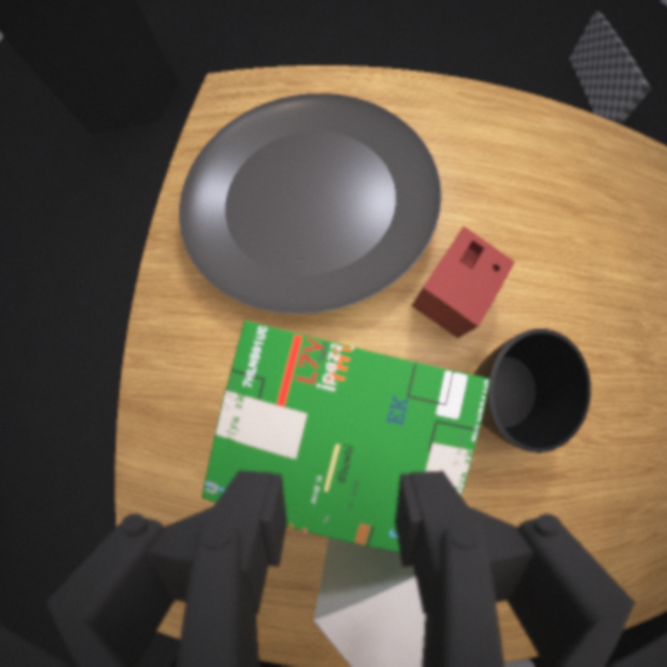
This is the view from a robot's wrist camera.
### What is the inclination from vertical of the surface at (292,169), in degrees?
About 90 deg.

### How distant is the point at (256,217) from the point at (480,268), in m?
About 0.231 metres.

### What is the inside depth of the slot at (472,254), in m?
About 0.017 metres.

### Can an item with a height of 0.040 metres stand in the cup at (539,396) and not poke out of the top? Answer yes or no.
Yes.

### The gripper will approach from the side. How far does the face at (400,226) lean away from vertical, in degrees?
About 67 deg.

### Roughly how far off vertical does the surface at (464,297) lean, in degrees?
About 90 deg.

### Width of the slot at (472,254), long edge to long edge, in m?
About 0.013 metres.

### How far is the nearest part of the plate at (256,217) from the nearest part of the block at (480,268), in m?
About 0.017 metres.

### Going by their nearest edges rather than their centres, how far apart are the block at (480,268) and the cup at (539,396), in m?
About 0.024 metres.

